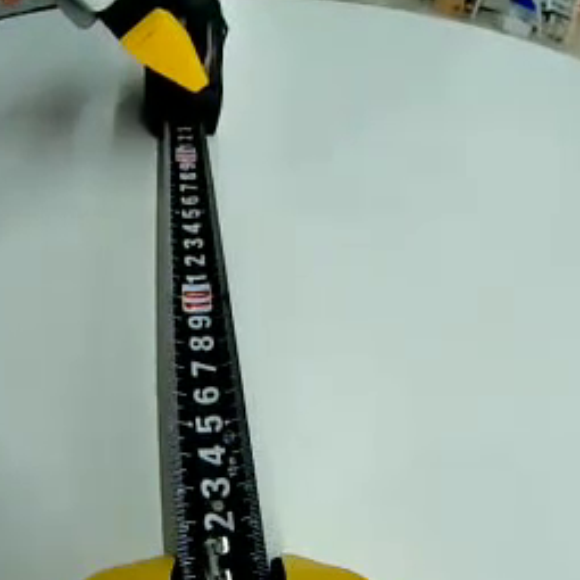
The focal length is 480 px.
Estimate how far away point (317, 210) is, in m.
0.22
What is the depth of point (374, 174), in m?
0.24
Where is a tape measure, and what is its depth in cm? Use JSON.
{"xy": [219, 549], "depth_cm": 10.9}
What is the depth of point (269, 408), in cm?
15.6
